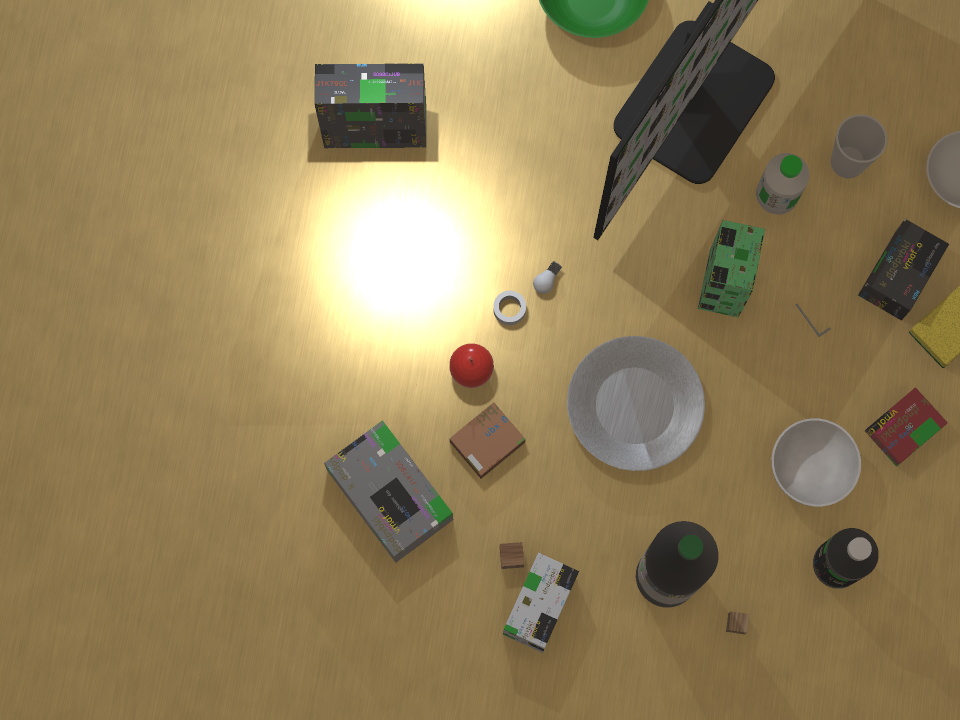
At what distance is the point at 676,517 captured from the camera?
8.908 feet

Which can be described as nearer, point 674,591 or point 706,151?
point 674,591

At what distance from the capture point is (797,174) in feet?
8.867

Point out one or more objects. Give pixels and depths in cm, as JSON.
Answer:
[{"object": "box", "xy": [903, 269], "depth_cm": 273.6}]

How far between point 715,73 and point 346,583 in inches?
36.79

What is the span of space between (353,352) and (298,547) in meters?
0.293

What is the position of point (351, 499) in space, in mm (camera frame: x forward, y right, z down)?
(2653, -178, 194)

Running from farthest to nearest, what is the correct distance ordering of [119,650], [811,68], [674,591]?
[811,68] > [119,650] > [674,591]

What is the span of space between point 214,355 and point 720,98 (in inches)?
33.09

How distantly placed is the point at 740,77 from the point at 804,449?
0.569 metres

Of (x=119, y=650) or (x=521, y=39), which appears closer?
(x=119, y=650)

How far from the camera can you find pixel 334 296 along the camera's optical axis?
278.8 centimetres

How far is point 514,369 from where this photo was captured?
276.4 cm

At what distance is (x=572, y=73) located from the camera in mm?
2869

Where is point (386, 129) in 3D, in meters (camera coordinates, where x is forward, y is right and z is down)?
(2.764, -0.135, -0.333)

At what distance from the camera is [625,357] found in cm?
275.8

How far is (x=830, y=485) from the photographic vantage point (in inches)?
107.01

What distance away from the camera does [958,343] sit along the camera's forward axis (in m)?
2.749
